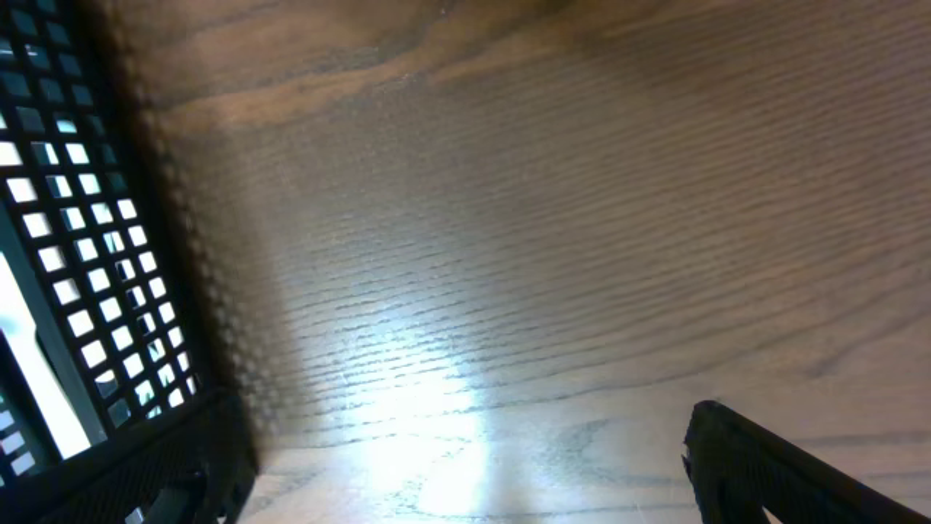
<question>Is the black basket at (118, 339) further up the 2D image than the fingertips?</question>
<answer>Yes.</answer>
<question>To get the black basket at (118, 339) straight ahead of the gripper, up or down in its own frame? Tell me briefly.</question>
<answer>You'd move down.</answer>
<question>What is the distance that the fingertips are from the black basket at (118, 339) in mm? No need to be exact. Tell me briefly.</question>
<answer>I'd put it at 161 mm.</answer>
